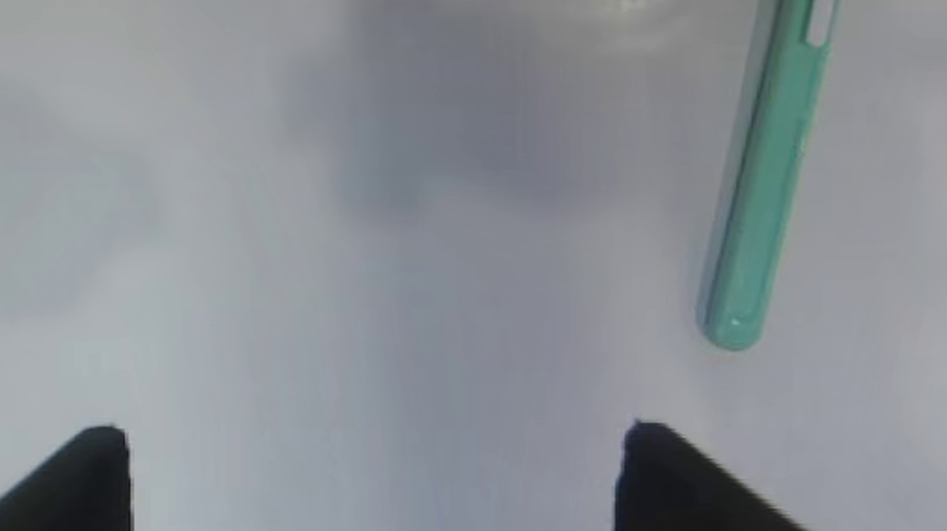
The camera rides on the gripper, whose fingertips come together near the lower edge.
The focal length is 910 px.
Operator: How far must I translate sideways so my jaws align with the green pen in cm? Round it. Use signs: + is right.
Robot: 12
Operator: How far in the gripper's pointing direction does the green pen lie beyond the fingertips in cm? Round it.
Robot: 17
